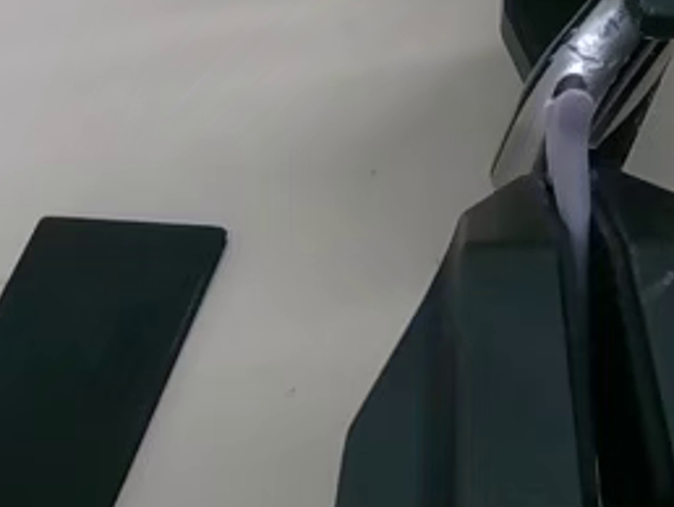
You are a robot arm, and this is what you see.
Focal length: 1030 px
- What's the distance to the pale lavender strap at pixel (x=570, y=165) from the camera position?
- ~88 millimetres
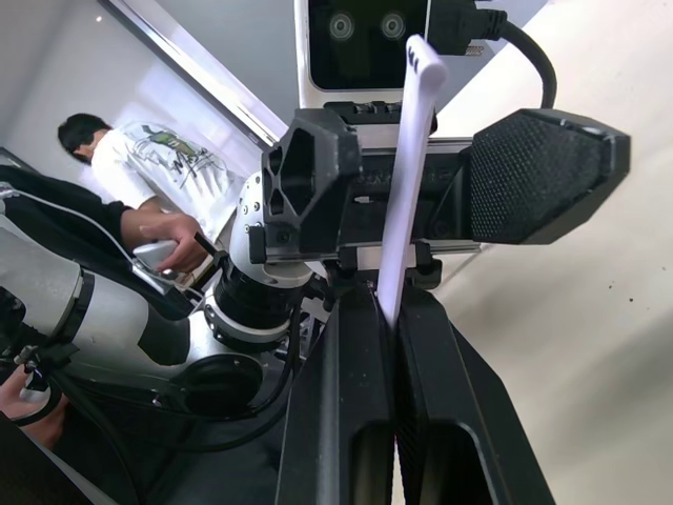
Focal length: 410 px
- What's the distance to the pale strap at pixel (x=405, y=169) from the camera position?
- ~73 millimetres
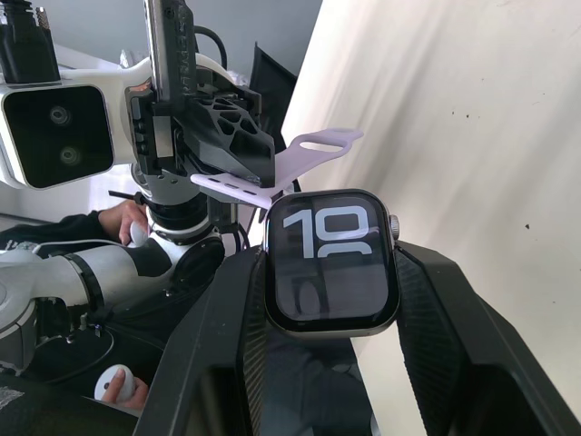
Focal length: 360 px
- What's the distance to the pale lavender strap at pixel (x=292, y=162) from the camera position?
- ~150 millimetres
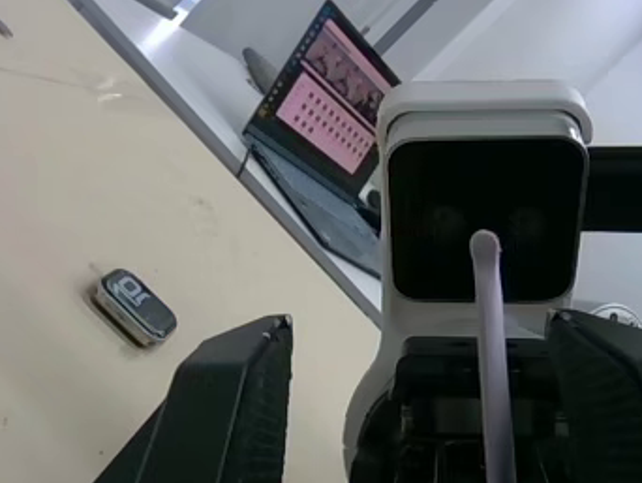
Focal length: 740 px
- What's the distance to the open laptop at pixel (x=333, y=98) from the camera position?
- ~1195 millimetres
